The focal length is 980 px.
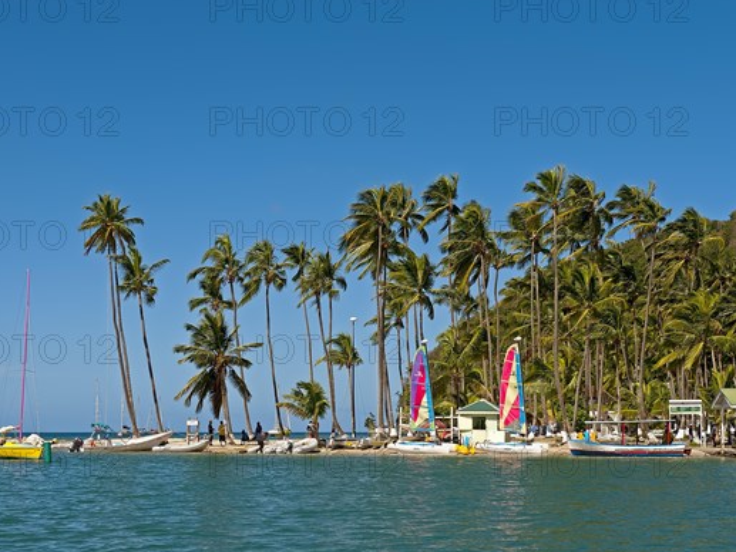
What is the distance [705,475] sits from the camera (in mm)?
51033

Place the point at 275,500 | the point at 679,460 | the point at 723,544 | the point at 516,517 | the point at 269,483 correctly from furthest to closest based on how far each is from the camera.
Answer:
the point at 679,460 > the point at 269,483 > the point at 275,500 > the point at 516,517 > the point at 723,544

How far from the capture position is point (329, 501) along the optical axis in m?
40.1

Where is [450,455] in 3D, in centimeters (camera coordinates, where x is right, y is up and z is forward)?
(617, -1346, 7310)

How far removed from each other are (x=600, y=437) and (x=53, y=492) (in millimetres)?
48179

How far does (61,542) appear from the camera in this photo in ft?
93.7

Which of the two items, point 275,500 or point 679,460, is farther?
point 679,460

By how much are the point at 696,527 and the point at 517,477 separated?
21.5m

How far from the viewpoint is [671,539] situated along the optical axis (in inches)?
1114

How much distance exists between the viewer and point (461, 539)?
94.1 feet

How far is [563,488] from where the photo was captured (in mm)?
44579

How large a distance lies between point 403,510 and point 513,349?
40.4 meters

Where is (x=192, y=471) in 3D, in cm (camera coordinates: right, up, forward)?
(-1081, -1209, 6007)

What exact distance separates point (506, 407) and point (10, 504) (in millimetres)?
43875

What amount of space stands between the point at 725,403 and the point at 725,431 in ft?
39.2

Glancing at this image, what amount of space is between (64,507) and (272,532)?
41.3 feet

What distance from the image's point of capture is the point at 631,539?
28375 millimetres

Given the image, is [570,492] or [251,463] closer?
[570,492]

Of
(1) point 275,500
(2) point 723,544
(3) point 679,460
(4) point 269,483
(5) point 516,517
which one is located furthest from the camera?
(3) point 679,460

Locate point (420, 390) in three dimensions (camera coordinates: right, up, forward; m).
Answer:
(4.20, -9.16, 78.05)

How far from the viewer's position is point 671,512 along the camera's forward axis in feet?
114

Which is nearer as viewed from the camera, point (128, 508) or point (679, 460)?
point (128, 508)

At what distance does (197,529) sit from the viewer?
31.3m
